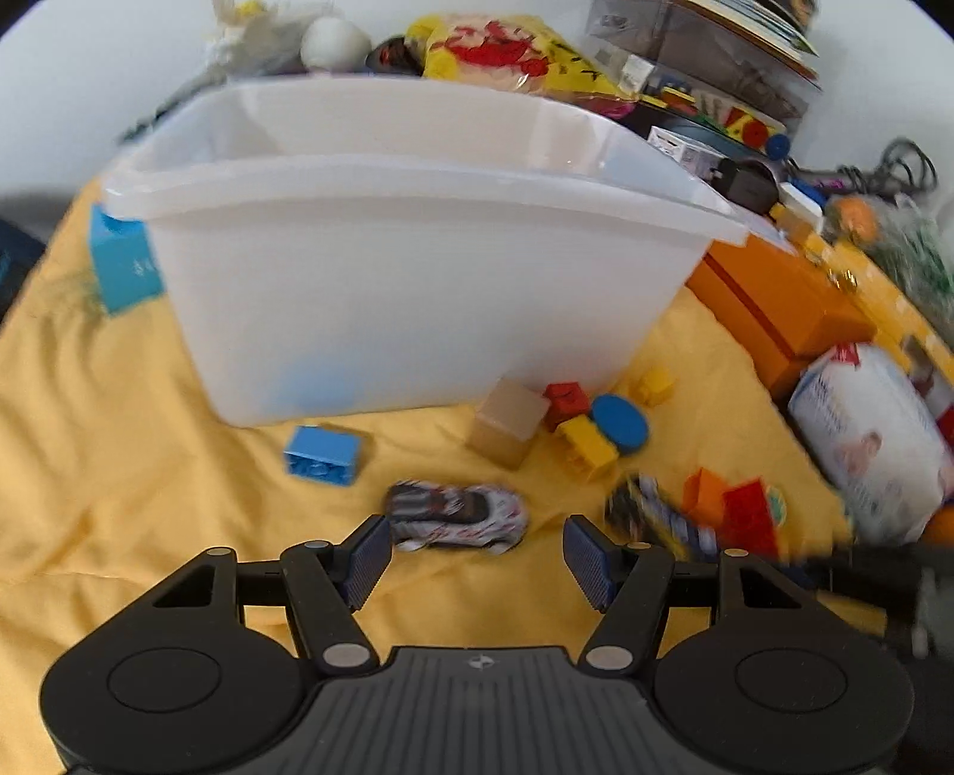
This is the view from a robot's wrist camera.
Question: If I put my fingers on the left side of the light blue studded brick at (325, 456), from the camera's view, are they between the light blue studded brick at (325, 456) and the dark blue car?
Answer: no

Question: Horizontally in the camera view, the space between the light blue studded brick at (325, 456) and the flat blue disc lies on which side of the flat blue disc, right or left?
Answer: left

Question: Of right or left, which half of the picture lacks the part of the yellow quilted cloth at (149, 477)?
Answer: right

